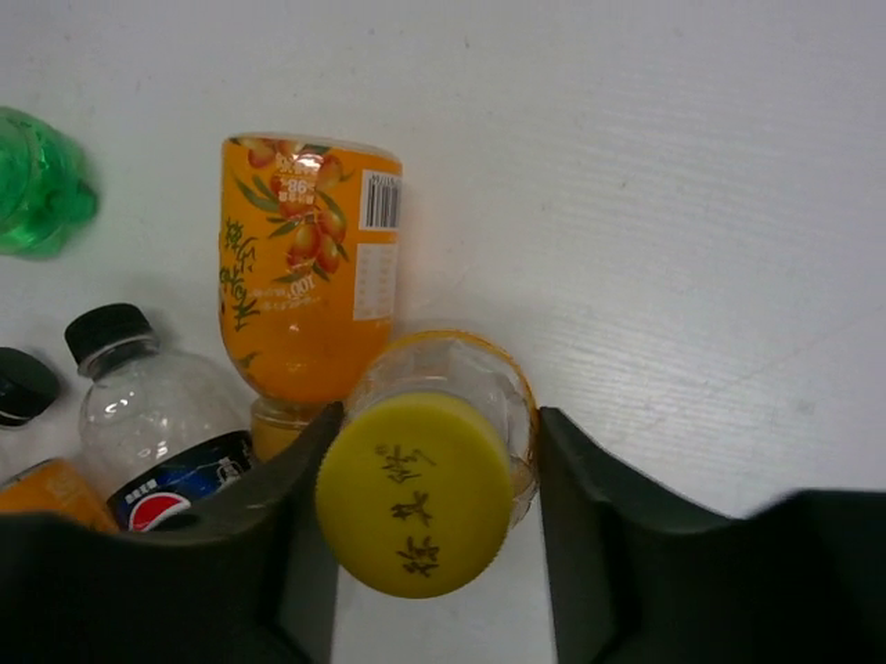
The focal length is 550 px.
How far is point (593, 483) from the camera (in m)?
0.09
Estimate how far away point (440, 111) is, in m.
0.24
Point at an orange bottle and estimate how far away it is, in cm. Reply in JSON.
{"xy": [309, 204], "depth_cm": 17.4}
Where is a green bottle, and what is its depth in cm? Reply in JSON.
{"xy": [47, 199], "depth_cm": 22.8}
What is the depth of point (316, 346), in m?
0.18
